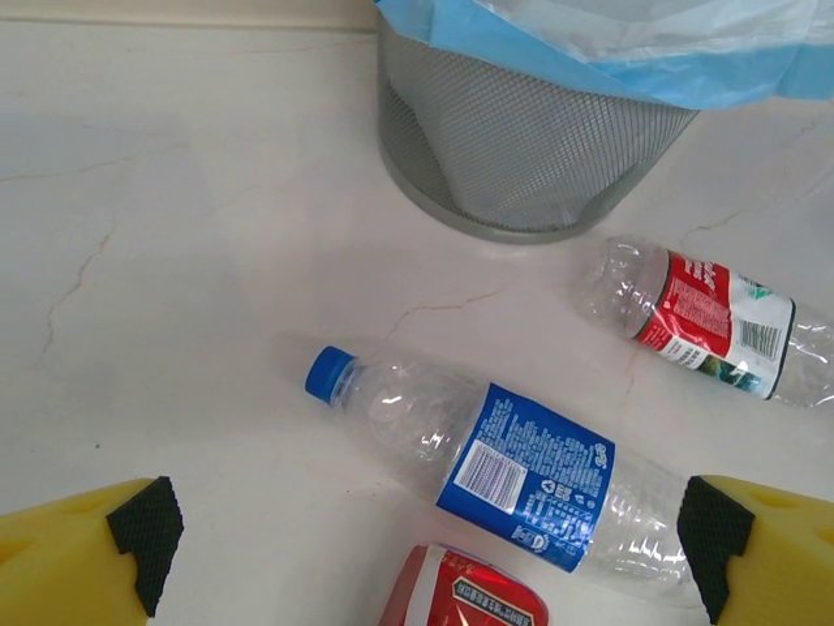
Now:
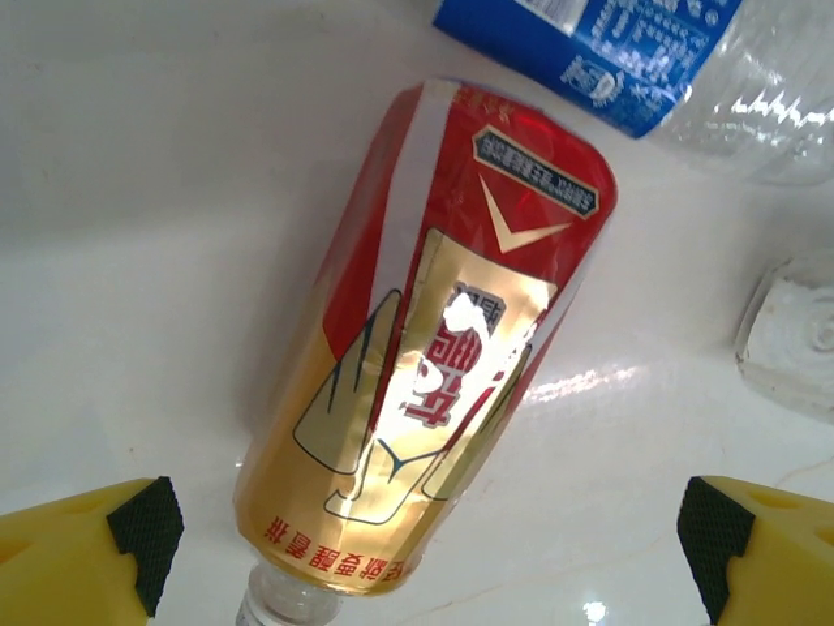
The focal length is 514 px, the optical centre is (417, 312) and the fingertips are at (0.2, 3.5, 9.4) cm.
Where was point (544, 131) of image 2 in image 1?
[494, 578]
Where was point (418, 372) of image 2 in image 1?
out of view
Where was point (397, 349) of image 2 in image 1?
out of view
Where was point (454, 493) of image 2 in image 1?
out of view
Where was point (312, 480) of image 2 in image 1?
out of view
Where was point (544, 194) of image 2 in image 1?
[497, 618]
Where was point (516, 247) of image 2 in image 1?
out of view
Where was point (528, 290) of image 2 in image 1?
out of view
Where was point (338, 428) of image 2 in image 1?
out of view
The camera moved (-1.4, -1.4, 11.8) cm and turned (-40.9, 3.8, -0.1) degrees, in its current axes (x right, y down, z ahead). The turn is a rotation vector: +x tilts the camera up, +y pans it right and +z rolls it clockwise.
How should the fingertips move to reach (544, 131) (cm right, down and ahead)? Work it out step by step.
In image 1: (494, 578)
Lens distortion: small
Without the rotation = (494, 578) rotated by (40.9, -3.8, 0.1) degrees = (453, 188)
Parallax in x = 453 - 544 = -91 px
Pixels from centre = 453 - 417 = 36 px
Depth = (focal length × move right - pixels from centre × move ahead) / parallax = (514 × (-1.4) - 36 × 11.8) / (-91) = (-719.6 - 424.8) / (-91) = -1144.4 / (-91) = 12.6 cm
Right of the camera = (x - centre x) × depth / focal length = (544 - 417) × 12.6 / 514 = 3.1 cm
Down from the camera = (y - centre y) × depth / focal length = (131 - 312) × 12.6 / 514 = -4.4 cm
Offset = (right, down, depth) - fingertips = (3.1, -4.4, 12.6) - (0.2, 3.5, 9.4) = (2.9, -7.9, 3.2) cm
Would the fingertips close on that exact spot? no
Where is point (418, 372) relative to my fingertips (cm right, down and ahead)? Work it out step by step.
In image 1: out of view, so can't triangulate
Depth by eye ≈ 12.9 cm
Right of the camera = (x - centre x) × depth / focal length = (418 - 417) × 12.9 / 514 = 0.0 cm
Down from the camera = (y - centre y) × depth / focal length = (372 - 312) × 12.9 / 514 = 1.5 cm
Offset = (right, down, depth) - fingertips = (0.0, 1.5, 12.9) - (0.2, 3.5, 9.4) = (-0.2, -2.0, 3.5) cm
Would the fingertips close on that exact spot? no
